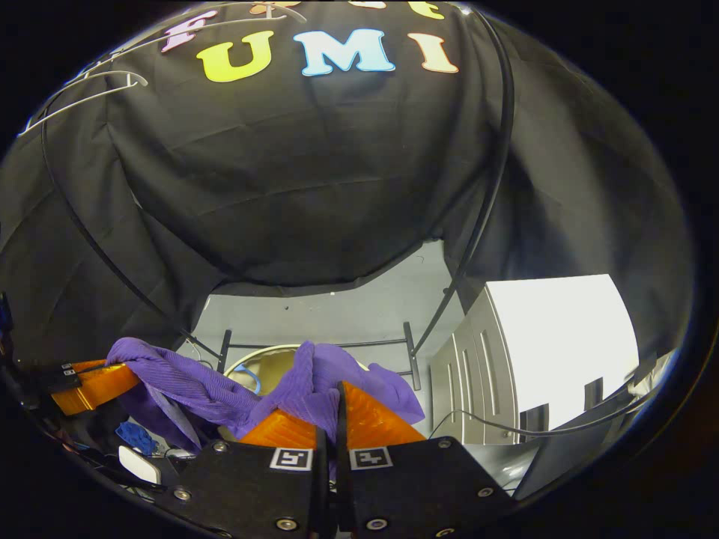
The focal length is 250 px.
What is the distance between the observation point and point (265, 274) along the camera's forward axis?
1199mm

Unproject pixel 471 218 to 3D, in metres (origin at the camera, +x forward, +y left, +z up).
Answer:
(1.240, -0.644, 0.324)

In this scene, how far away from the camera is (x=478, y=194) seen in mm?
1147

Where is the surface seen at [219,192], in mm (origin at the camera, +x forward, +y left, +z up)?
(873, 599, 391)

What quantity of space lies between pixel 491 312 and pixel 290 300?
0.976m

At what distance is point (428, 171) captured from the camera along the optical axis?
1.022 m

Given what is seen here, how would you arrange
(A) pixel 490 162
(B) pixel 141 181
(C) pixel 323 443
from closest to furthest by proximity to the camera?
(C) pixel 323 443
(B) pixel 141 181
(A) pixel 490 162

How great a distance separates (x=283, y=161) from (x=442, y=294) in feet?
3.452

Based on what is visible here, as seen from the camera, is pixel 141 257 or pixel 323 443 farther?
pixel 141 257

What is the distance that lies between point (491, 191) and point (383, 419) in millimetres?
415

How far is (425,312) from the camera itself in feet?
3.722

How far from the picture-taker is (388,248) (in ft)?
4.218

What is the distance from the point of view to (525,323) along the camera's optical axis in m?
0.387

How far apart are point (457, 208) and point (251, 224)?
1113 mm

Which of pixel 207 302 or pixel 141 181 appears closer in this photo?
pixel 141 181

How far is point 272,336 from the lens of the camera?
101.7 cm

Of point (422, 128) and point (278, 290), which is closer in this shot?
point (422, 128)

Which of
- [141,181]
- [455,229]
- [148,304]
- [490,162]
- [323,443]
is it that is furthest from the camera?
[455,229]

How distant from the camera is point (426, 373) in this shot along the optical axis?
887 mm

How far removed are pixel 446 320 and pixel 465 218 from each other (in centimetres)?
66.1

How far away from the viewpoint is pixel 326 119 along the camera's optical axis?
76.6cm

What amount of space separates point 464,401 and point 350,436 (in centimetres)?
56.5

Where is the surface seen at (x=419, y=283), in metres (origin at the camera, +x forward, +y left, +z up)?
(1.277, -0.330, -0.084)
